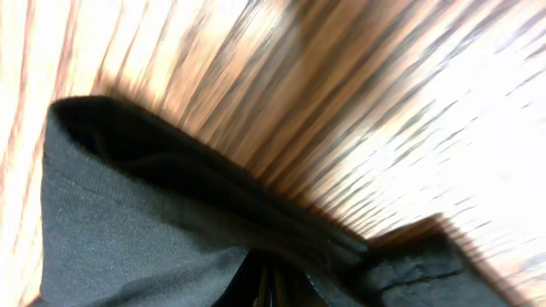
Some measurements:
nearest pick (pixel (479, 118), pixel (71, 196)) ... pixel (479, 118)
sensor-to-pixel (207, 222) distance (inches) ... 3
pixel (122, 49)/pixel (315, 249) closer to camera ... pixel (122, 49)
